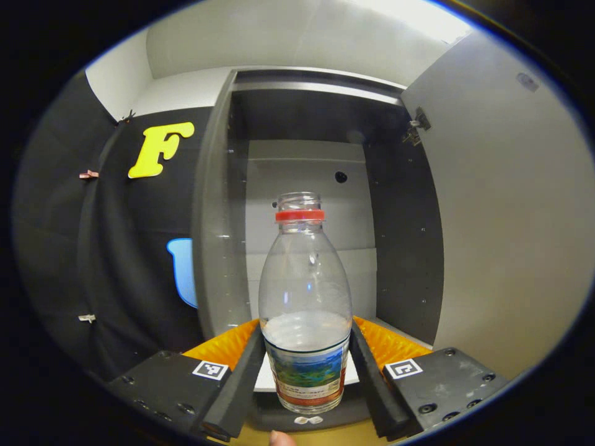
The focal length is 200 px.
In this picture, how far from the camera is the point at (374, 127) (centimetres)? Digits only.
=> 45.2
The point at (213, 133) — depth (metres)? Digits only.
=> 0.231
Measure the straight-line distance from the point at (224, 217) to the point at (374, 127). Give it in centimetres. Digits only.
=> 45.4
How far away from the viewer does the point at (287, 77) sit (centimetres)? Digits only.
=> 29.4
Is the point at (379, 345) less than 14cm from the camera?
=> Yes
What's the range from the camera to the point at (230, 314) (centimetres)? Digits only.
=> 27.2
